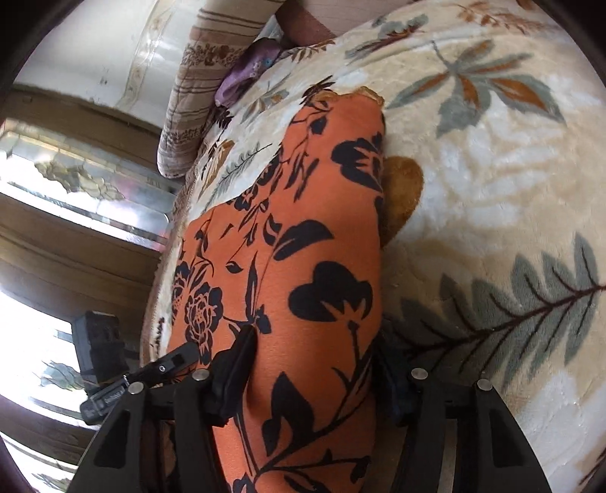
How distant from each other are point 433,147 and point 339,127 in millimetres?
69

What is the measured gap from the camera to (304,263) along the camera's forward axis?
8.5cm

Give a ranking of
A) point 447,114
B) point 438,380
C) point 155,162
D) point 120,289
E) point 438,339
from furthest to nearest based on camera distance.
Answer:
point 155,162, point 120,289, point 447,114, point 438,339, point 438,380

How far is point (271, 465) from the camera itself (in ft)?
0.20

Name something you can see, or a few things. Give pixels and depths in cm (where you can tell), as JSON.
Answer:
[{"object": "stained-glass window", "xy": [76, 182]}, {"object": "purple cloth", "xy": [246, 76], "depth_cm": 38.3}, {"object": "blanket", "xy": [492, 189], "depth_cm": 9.2}]

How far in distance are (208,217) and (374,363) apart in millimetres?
214

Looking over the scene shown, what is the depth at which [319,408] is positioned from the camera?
0.222 ft

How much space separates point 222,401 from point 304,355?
0.113ft

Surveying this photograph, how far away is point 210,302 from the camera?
6.56 inches

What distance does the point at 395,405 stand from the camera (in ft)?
0.21

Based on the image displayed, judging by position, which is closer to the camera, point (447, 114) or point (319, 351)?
point (319, 351)

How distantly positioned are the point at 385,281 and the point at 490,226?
0.220 feet

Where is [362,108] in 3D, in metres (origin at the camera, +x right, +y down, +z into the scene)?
(0.034, -0.097, 0.118)

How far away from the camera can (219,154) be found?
441mm

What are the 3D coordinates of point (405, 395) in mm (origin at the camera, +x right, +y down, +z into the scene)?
(34, 44, 66)

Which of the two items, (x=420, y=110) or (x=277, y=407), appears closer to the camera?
(x=277, y=407)

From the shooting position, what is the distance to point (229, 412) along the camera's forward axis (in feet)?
0.22

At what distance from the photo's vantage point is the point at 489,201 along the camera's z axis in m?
0.09
